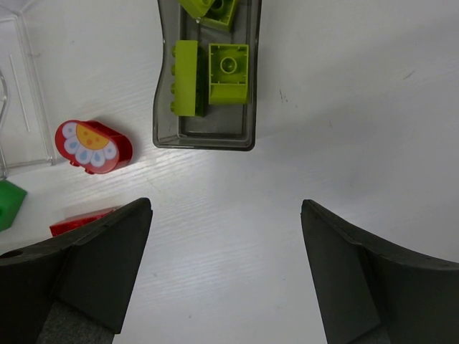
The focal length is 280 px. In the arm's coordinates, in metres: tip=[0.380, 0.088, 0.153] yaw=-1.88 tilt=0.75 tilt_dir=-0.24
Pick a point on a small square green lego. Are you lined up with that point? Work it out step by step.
Small square green lego: at (228, 59)
Going straight down, the gripper lands at: (240, 171)
Gap right in the image ≈ -0.007 m
Gap up in the image ≈ 0.098 m
Image right, in the arm's axes = (cos(yaw), sin(yaw)) = (cos(-1.88), sin(-1.88)) = (-0.304, -0.953)
Image up, in the arm's axes = (-sin(yaw), cos(yaw)) = (0.953, -0.304)
Move = gap right × image right + gap up × image up = -0.007 × (-0.304, -0.953) + 0.098 × (0.953, -0.304) = (0.096, -0.023) m
Target = tip + move = (0.380, 0.088) + (0.096, -0.023) = (0.476, 0.065) m
Distance to move = √(0.096² + (-0.023)²) = 0.099 m
Lined up (within 0.02 m)? 0.099 ≥ 0.02, so no
